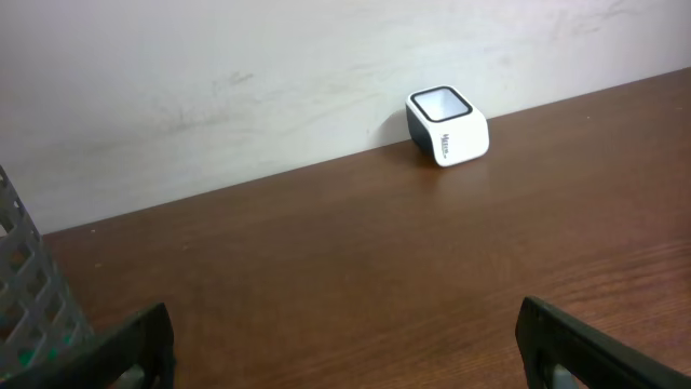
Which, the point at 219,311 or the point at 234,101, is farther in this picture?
the point at 234,101

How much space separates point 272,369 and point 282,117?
41.3cm

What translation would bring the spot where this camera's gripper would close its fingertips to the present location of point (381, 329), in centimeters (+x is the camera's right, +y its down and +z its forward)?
(3.2, 8.1, 20.6)

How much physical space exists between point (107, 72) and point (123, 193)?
202 mm

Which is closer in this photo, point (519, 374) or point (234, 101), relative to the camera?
point (519, 374)

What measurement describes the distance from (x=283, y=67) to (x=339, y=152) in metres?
0.17

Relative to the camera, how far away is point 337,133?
2.039 feet

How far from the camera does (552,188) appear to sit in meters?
0.43

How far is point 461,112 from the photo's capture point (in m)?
0.52

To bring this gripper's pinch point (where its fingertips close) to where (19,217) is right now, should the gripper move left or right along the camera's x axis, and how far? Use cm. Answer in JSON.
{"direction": "left", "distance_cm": 22.3}

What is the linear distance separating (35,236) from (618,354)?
0.33 metres

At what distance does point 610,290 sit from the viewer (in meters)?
0.29

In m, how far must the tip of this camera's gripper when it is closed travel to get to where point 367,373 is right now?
0.20

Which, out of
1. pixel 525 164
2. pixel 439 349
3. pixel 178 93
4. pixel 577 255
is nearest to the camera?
pixel 439 349

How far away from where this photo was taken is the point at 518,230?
0.37 meters

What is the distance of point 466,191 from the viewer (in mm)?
461

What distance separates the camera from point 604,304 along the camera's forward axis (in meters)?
0.28

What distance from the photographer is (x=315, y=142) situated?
622 millimetres

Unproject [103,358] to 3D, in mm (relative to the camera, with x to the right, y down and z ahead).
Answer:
(-48, 32, 69)

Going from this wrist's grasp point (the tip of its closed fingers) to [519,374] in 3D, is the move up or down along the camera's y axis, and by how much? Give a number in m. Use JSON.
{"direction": "down", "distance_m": 0.092}

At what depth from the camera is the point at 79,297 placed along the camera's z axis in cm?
42.5

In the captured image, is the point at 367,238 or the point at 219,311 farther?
the point at 367,238

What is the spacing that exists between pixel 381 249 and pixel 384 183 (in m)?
0.15

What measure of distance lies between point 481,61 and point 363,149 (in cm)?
25.5

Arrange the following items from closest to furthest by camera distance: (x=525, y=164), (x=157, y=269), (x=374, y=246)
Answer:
1. (x=374, y=246)
2. (x=157, y=269)
3. (x=525, y=164)

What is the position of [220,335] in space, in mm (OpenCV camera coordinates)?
(-119, 132, 330)

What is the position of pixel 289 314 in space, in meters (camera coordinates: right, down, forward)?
(-0.054, 0.114, 0.336)
